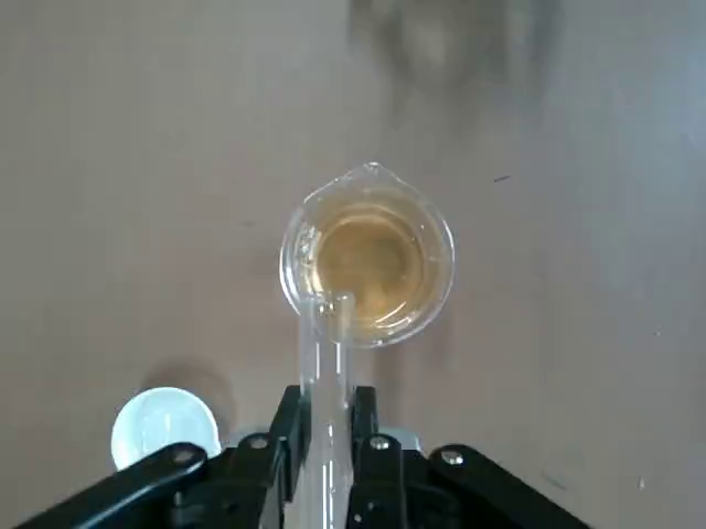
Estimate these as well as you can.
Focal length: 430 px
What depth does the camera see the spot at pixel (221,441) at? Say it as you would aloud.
two hundred eighty-three millimetres
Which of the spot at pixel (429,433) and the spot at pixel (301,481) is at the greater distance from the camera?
the spot at pixel (429,433)
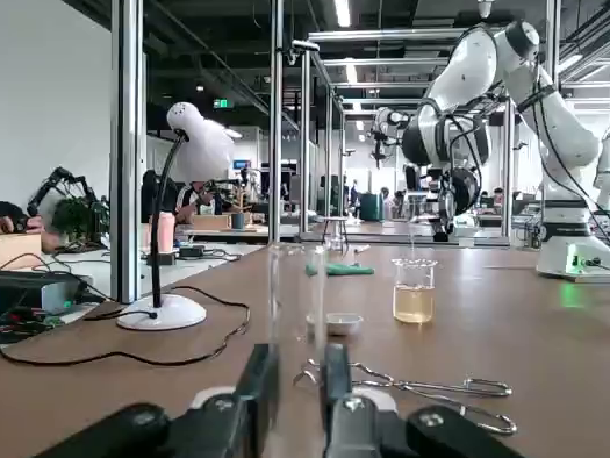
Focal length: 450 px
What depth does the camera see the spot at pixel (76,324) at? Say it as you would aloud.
seven hundred twenty-three millimetres
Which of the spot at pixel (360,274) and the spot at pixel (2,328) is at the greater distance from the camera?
the spot at pixel (360,274)
